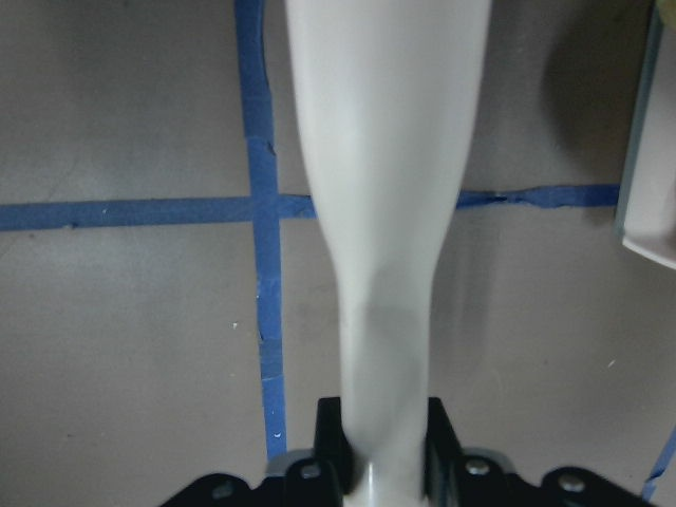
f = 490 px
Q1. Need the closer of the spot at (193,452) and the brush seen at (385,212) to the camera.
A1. the brush seen at (385,212)

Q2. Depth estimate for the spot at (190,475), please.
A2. roughly 25 centimetres

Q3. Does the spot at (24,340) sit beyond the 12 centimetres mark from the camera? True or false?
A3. true

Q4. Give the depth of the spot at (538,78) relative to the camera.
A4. roughly 17 centimetres

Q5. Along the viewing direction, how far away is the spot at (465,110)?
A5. roughly 12 centimetres

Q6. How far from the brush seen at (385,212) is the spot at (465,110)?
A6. roughly 3 centimetres

